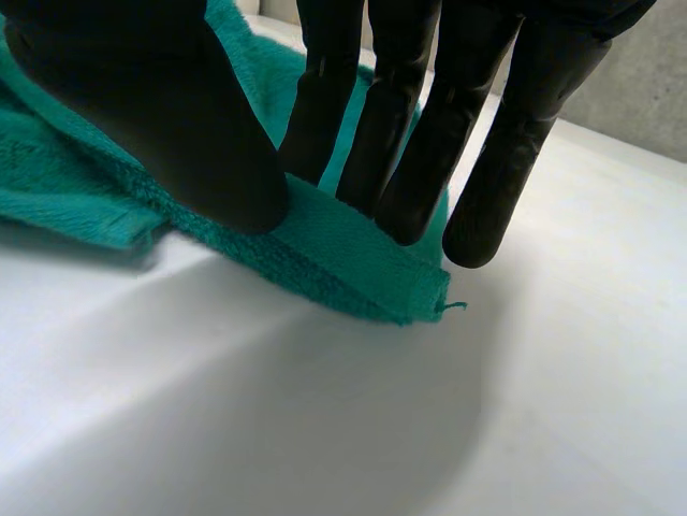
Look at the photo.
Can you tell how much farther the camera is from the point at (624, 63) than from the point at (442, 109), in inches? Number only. 14.8
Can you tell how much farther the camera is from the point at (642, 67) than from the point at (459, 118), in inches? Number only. 14.4
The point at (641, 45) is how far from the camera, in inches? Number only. 19.1
